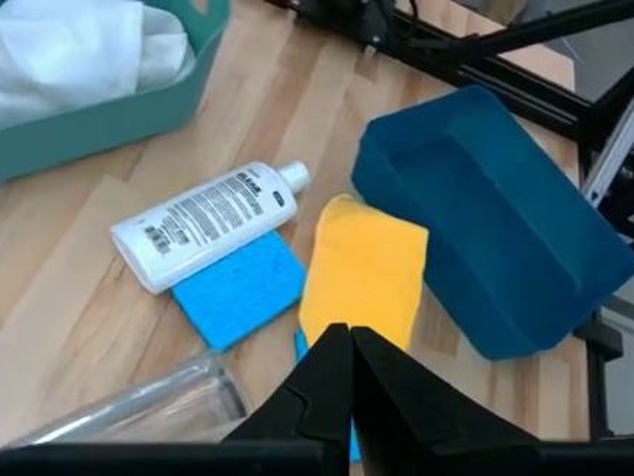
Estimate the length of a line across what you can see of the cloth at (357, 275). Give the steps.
Actual span: about 9.7 cm
Endpoints: (310, 266), (421, 289)
Span in the image = sqrt((421 - 310)^2 + (289 - 266)^2) = 113 px
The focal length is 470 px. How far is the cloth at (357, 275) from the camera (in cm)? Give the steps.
Depth = focal length * actual span / span in the image = 470 * 9.7 / 113 = 40.3 cm
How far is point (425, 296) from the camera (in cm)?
45.0
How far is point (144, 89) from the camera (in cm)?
41.2
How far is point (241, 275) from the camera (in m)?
0.39
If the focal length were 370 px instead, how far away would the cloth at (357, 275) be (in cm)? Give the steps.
Depth = focal length * actual span / span in the image = 370 * 9.7 / 113 = 31.8 cm
